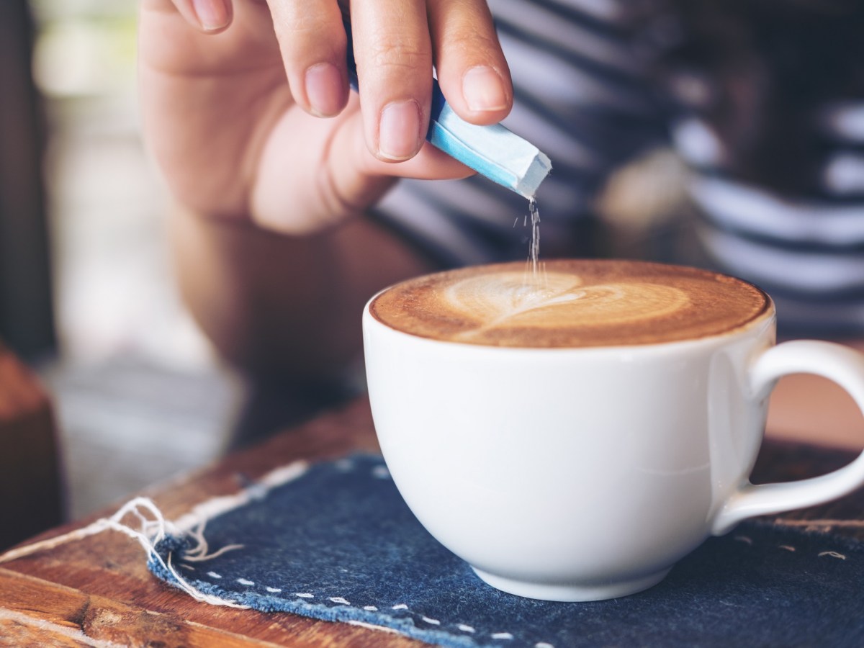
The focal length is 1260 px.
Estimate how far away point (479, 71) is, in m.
0.296
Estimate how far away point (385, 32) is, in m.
0.302
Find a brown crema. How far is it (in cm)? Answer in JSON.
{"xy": [569, 304], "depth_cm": 28.5}
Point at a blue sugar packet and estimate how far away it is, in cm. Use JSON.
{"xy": [478, 142], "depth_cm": 29.2}
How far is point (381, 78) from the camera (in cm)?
30.0
